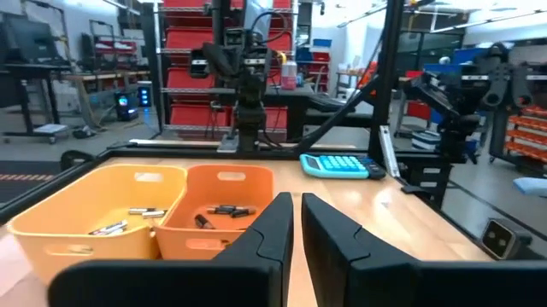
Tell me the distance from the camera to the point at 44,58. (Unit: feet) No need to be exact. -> 11 ft
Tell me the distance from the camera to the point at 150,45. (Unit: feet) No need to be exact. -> 9 ft
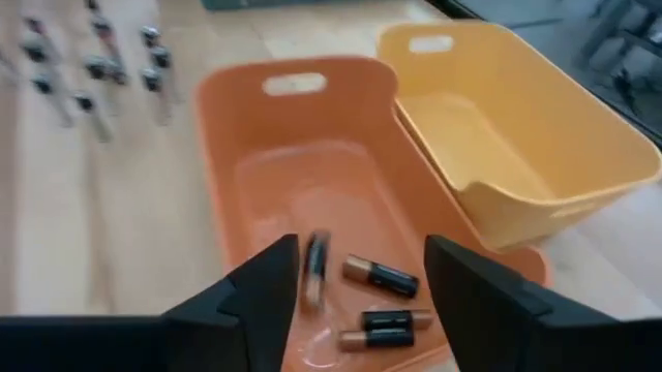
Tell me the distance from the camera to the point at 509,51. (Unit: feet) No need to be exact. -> 1 ft
